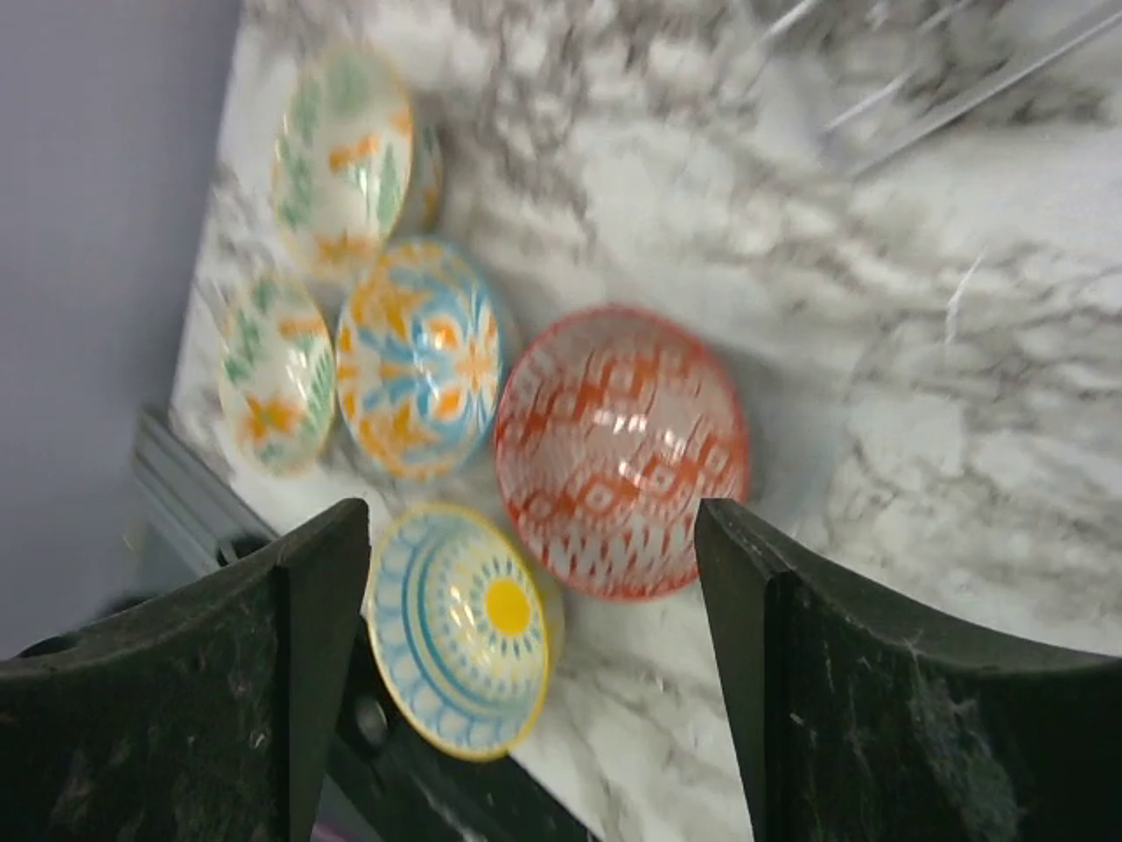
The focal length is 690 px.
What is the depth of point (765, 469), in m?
0.296
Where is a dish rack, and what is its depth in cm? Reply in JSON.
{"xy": [894, 34], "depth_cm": 25.7}
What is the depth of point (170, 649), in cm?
7.2
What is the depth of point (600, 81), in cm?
33.3
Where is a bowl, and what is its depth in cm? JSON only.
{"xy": [621, 428], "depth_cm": 32.3}
